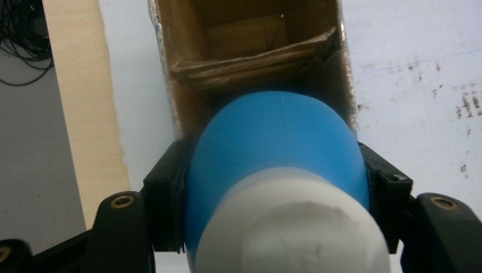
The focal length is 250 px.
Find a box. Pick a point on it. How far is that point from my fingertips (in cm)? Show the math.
Where the fingertips would meet: at (262, 153), depth ≈ 11.4 cm
Box: at (243, 47), depth ≈ 30.5 cm
Ahead = object depth − fingertip depth = 30.5 − 11.4 = 19.1 cm
Right of the fingertips ≈ -0.6 cm
Down from the fingertips ≈ -11.8 cm
Straight-line distance = √(ahead² + right² + down²) = √(19.1² + (-0.6)² + (-11.8)²) = 22.5 cm
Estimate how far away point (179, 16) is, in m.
0.186
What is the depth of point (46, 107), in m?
1.035
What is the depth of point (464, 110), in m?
0.294
